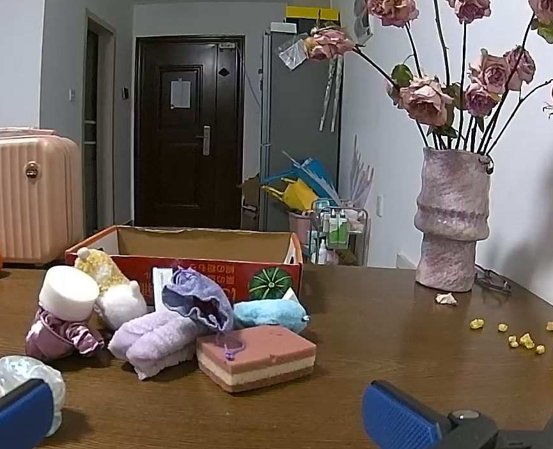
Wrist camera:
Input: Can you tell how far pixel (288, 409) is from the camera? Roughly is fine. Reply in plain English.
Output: The distance from the camera to pixel (288, 409) is 0.4 meters.
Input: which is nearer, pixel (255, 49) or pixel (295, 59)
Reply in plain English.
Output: Measured from the camera, the closer of pixel (255, 49) and pixel (295, 59) is pixel (295, 59).
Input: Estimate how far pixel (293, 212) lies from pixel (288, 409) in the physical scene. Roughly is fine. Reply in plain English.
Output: The distance from pixel (288, 409) to pixel (293, 212) is 2.7 meters.
